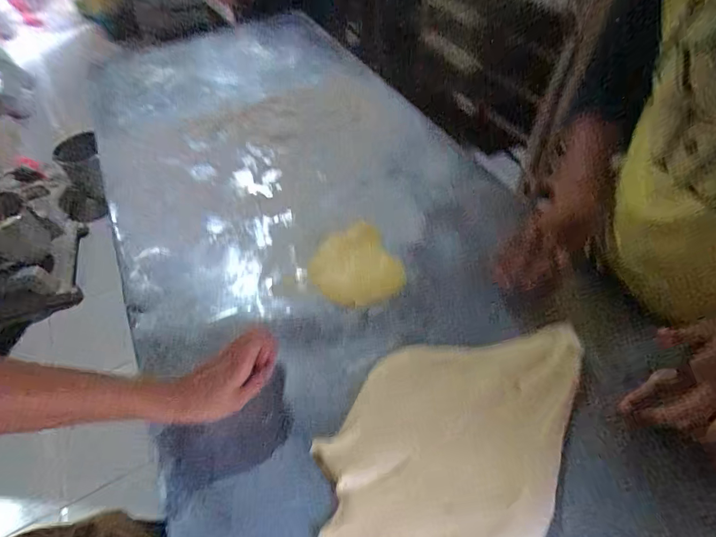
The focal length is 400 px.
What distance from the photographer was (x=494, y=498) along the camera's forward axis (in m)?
0.39

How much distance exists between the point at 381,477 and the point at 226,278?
360 mm

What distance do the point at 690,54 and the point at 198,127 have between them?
2.711ft

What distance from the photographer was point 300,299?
0.56m

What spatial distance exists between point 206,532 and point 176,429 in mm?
107

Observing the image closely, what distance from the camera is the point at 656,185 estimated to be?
1.711ft

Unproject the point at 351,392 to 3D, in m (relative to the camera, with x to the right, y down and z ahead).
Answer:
(-0.008, 0.146, 0.475)

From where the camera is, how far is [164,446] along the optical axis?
437 mm

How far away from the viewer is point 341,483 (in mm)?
411

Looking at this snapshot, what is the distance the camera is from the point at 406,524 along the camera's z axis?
386mm

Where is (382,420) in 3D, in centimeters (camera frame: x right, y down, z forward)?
(2.7, 16.7, 44.6)

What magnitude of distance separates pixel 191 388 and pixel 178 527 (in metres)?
0.13

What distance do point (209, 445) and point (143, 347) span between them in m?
0.20

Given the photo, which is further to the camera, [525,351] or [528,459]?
[525,351]

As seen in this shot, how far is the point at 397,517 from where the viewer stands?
1.281 ft

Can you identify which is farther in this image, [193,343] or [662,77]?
[193,343]

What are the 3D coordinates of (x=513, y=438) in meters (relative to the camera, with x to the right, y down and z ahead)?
(0.165, 0.180, 0.428)

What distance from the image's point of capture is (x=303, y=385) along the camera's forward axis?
48.3 cm

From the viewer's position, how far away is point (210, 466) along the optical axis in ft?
1.41

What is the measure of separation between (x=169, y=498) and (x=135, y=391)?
0.378 ft

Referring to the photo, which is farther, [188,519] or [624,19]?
[624,19]
